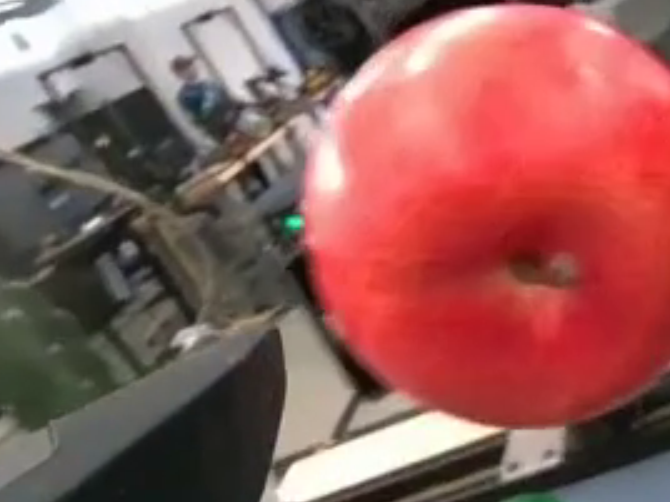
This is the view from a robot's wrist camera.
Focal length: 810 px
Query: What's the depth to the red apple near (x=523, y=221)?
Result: 126 millimeters.
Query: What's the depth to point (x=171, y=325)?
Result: 5155 millimeters.
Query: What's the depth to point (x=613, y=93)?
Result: 125 millimeters.
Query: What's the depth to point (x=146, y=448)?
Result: 80 millimeters.
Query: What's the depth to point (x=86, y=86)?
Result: 5316 millimeters.
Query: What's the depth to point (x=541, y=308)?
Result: 132 millimeters.
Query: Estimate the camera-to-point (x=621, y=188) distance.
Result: 122 millimeters.
